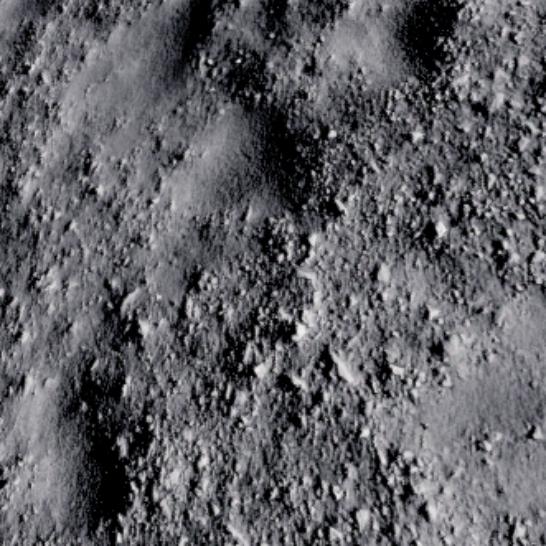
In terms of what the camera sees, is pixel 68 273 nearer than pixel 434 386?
No

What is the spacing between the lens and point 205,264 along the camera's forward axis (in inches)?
130

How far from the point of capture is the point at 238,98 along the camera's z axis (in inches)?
149

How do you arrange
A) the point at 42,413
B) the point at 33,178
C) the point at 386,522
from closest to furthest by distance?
the point at 386,522 → the point at 42,413 → the point at 33,178

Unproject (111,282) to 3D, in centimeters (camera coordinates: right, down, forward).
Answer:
(-112, 7, 355)

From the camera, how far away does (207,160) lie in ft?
12.0

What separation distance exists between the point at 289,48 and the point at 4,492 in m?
3.53

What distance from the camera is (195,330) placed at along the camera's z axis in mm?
3125

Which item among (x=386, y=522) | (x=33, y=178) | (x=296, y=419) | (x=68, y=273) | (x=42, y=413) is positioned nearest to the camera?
(x=386, y=522)

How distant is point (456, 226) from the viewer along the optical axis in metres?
2.78

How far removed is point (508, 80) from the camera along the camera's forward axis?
3007mm

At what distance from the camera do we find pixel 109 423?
3094 millimetres

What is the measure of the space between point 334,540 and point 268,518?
33cm

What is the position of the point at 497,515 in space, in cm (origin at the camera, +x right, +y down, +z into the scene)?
(90, 98, 223)

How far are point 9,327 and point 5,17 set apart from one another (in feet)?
13.1

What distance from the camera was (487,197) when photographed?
2.79 metres

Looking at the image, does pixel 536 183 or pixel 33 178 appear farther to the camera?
pixel 33 178

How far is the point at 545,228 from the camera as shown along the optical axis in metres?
2.62

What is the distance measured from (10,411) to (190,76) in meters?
2.80

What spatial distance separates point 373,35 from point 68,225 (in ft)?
8.42

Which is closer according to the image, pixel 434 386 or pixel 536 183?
pixel 434 386

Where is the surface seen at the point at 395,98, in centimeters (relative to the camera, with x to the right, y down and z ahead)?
(72, -105, 325)

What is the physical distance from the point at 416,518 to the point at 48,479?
2.13 meters
